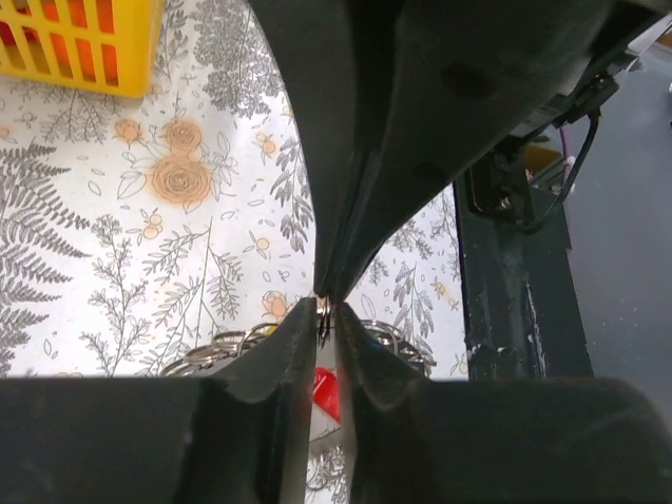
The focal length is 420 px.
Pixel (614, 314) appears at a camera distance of 39.4 centimetres.
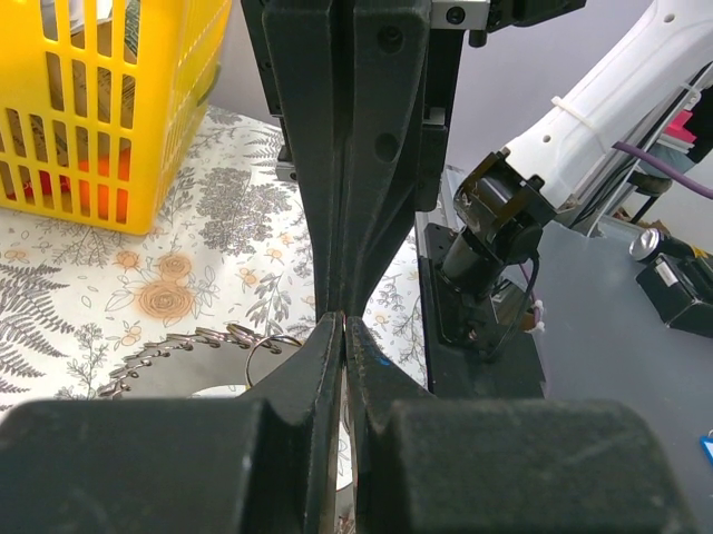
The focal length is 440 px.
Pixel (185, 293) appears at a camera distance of 37.2 centimetres.
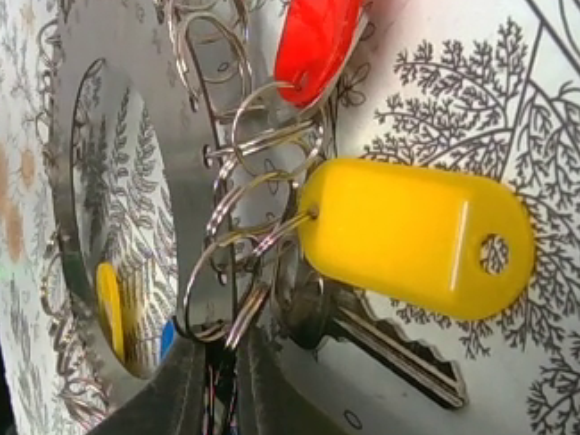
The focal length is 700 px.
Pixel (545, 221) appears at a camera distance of 10.1 centimetres.
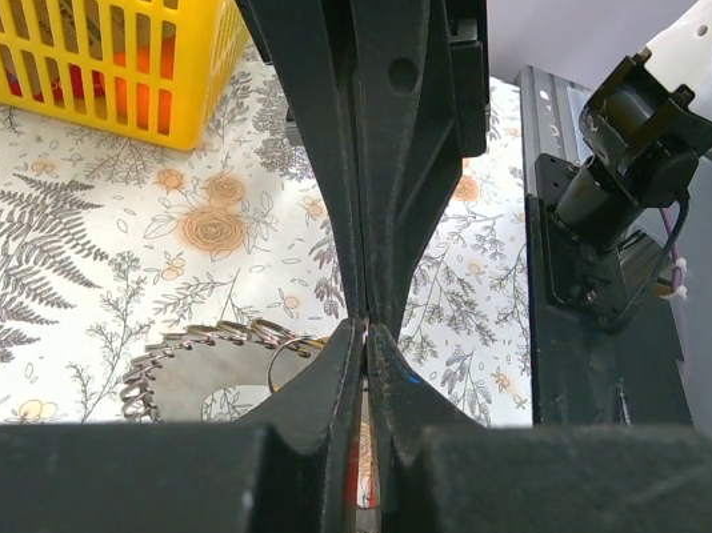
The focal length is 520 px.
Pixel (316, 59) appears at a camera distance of 14.1 centimetres.
